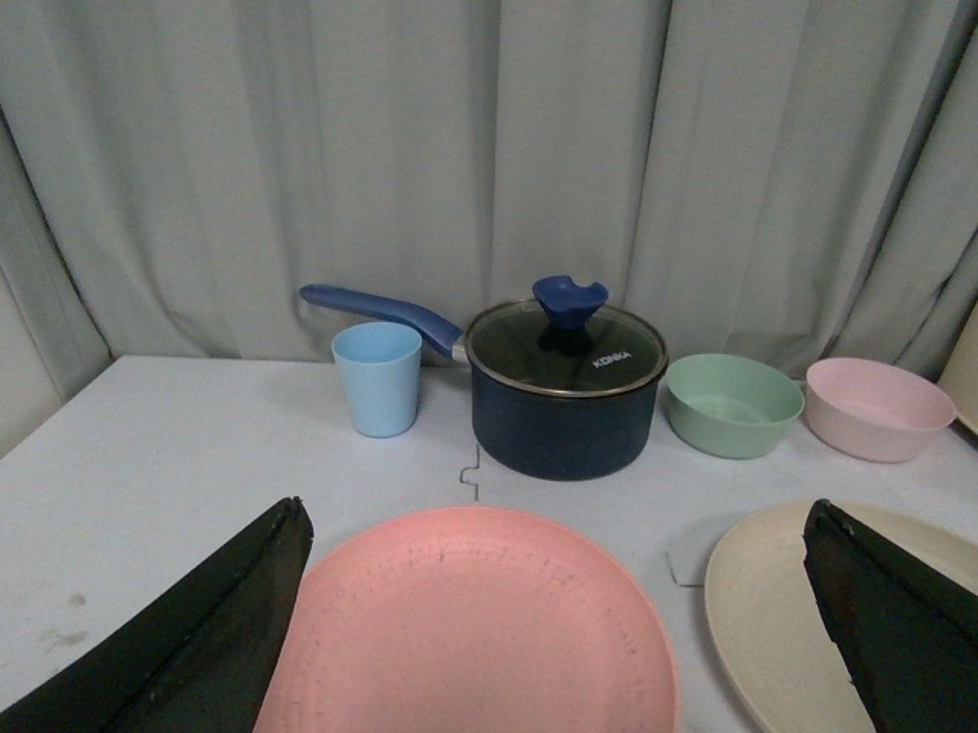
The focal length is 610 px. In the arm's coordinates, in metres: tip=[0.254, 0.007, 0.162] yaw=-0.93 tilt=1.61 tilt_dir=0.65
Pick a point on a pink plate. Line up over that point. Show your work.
Pink plate: at (486, 619)
Going straight down, the gripper lands: below the image
Error right in the image ≈ -0.002 m
Error up in the image ≈ 0.187 m
Image right, in the arm's axes = (cos(yaw), sin(yaw)) = (cos(-0.93), sin(-0.93)) = (0.598, -0.802)
Image up, in the arm's axes = (-sin(yaw), cos(yaw)) = (0.802, 0.598)
Move = error right × image right + error up × image up = -0.002 × (0.598, -0.802) + 0.187 × (0.802, 0.598) = (0.149, 0.113) m
Target = tip + move = (0.254, 0.007) + (0.149, 0.113) = (0.403, 0.120) m
Length of the move = √(0.149² + 0.113²) = 0.187 m
Lined up before moving (within 0.02 m)? 0.187 ≥ 0.02, so no
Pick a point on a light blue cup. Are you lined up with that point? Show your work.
Light blue cup: at (375, 385)
Going straight down, the gripper lands: below the image
Error right in the image ≈ -0.098 m
Error up in the image ≈ 0.369 m
Image right, in the arm's axes = (cos(yaw), sin(yaw)) = (cos(-0.93), sin(-0.93)) = (0.598, -0.802)
Image up, in the arm's axes = (-sin(yaw), cos(yaw)) = (0.802, 0.598)
Move = error right × image right + error up × image up = -0.098 × (0.598, -0.802) + 0.369 × (0.802, 0.598) = (0.237, 0.299) m
Target = tip + move = (0.254, 0.007) + (0.237, 0.299) = (0.491, 0.306) m
Length of the move = √(0.237² + 0.299²) = 0.382 m
Lined up (within 0.02 m)? 0.382 ≥ 0.02, so no
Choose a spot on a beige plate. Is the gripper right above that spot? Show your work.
Beige plate: at (749, 640)
Going straight down, the gripper lands: below the image
Error right in the image ≈ 0.158 m
Error up in the image ≈ 0.170 m
Image right, in the arm's axes = (cos(yaw), sin(yaw)) = (cos(-0.93), sin(-0.93)) = (0.598, -0.802)
Image up, in the arm's axes = (-sin(yaw), cos(yaw)) = (0.802, 0.598)
Move = error right × image right + error up × image up = 0.158 × (0.598, -0.802) + 0.170 × (0.802, 0.598) = (0.231, -0.025) m
Target = tip + move = (0.254, 0.007) + (0.231, -0.025) = (0.485, -0.018) m
Length of the move = √(0.231² + (-0.025)²) = 0.232 m
Lined up (within 0.02 m)? 0.232 ≥ 0.02, so no
